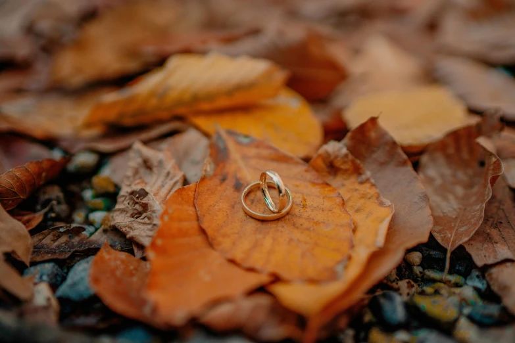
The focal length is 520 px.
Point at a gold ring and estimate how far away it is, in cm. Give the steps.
Position in the image: (265, 215)
Opposite edges: (241, 197), (291, 209)
Size in pixels = √((291 − 241)² + (209 − 197)²) = 51 px
Physical size ≈ 2.0 cm
Depth = focal length × physical size ÷ size in pixels = 520 × 2.0 ÷ 51 = 20.4 cm
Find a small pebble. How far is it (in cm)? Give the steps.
Position in the image: (437, 308)
Opposite edges: (410, 300), (459, 315)
Size in pixels = √((459 − 410)² + (315 − 300)²) = 51 px
Physical size ≈ 1.9 cm
Depth = focal length × physical size ÷ size in pixels = 520 × 1.9 ÷ 51 = 19.4 cm
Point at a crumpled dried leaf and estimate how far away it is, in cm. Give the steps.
Position in the image: (190, 91)
Opposite edges: (85, 118), (285, 71)
Size in pixels = √((285 − 85)² + (118 − 71)²) = 205 px
Physical size ≈ 10.7 cm
Depth = focal length × physical size ÷ size in pixels = 520 × 10.7 ÷ 205 = 27.1 cm
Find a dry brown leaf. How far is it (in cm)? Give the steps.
Position in the image: (401, 223)
Opposite edges: (312, 341), (397, 146)
Size in pixels = √((397 − 312)² + (341 − 146)²) = 213 px
Physical size ≈ 8.7 cm
Depth = focal length × physical size ÷ size in pixels = 520 × 8.7 ÷ 213 = 21.2 cm
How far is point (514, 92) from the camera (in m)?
0.30
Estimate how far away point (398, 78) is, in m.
0.34
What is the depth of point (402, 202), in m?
0.21
